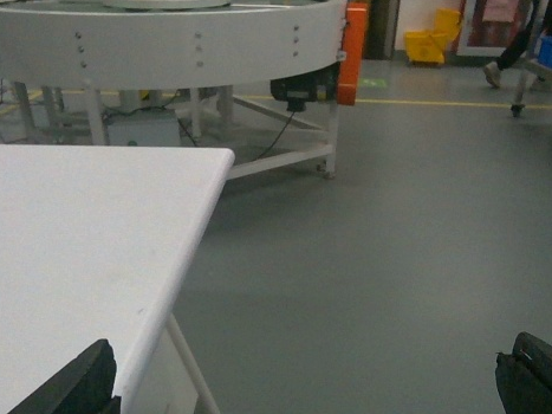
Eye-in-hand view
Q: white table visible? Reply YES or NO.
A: YES.
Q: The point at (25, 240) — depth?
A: About 482 mm from the camera.
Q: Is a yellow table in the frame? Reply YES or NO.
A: NO.
